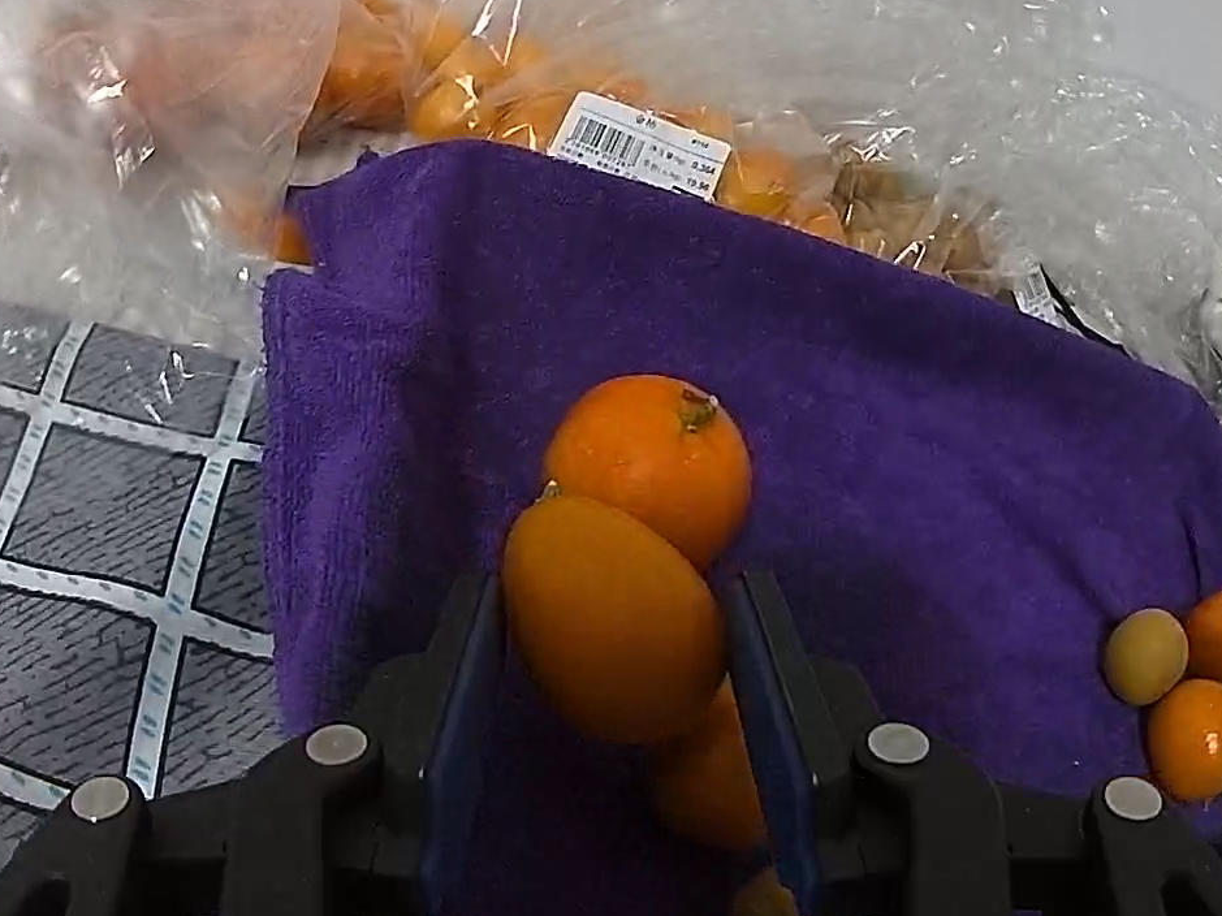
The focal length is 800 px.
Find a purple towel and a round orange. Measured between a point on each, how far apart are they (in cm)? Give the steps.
Purple towel: pixel (915, 398), depth ≈ 25.3 cm
Round orange: pixel (651, 463), depth ≈ 15.1 cm
Gap across the image ≈ 9.3 cm
Depth gap = 25.3 − 15.1 = 10.2 cm
Distance = √(gap across the image² + depth gap²) = √(9.3² + 10.2²) = 13.8 cm
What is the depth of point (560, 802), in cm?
12.7
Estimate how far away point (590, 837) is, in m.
0.12
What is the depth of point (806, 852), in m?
0.07
